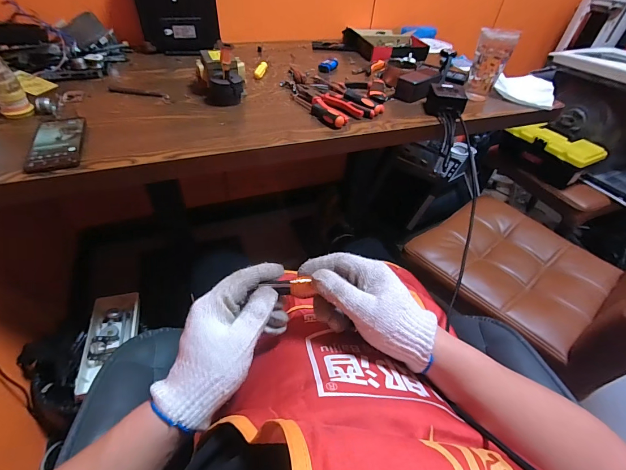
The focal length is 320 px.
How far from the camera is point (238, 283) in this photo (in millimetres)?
322

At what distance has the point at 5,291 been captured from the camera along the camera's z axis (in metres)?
0.683

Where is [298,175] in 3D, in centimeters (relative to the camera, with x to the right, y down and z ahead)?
(-5.6, -22.8, 123.6)

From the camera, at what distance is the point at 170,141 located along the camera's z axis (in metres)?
0.577

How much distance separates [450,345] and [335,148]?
96.0 centimetres

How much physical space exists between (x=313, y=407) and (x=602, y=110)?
1.268m

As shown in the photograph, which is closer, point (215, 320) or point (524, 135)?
point (215, 320)

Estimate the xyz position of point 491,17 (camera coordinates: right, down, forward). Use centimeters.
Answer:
(72.6, -88.6, 130.7)

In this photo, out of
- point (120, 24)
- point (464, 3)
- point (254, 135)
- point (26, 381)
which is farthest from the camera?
point (464, 3)

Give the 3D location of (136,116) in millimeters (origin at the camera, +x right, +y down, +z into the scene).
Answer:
(-344, -229, 622)

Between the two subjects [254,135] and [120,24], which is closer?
[254,135]

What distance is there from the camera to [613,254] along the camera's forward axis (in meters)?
1.382

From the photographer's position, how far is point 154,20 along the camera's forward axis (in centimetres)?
82.1

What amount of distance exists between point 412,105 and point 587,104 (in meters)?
0.670

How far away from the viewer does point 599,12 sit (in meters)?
1.237

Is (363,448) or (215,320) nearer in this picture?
(363,448)

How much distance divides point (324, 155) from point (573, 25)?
115.6 cm

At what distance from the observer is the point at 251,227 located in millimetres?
1230

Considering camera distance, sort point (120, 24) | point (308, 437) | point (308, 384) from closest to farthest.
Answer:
point (308, 437)
point (308, 384)
point (120, 24)

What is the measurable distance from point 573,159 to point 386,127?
71.8 centimetres

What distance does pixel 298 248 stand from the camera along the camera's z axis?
1.268 metres

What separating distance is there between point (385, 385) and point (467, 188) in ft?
4.094

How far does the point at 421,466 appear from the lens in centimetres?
18.8
